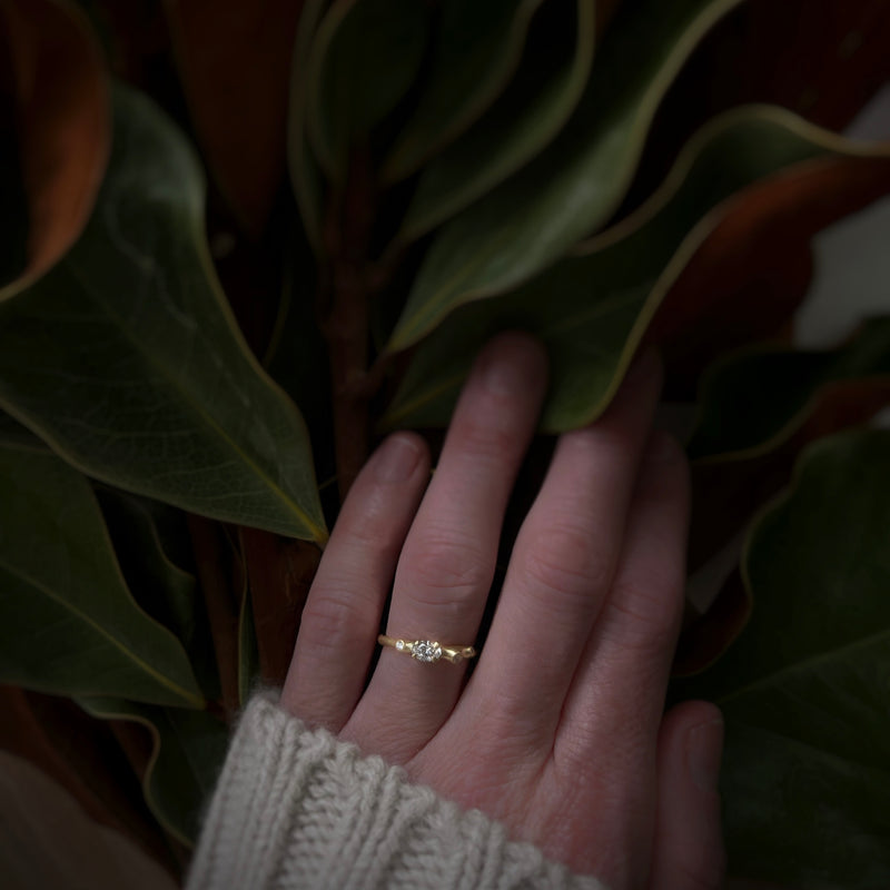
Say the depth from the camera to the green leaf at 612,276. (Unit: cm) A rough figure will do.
26 cm
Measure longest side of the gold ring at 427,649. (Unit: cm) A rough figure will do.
2 cm
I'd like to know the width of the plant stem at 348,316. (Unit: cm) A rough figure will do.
1 cm
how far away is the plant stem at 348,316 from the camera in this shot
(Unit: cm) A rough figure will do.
26 cm
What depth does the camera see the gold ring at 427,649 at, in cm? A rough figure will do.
27 cm
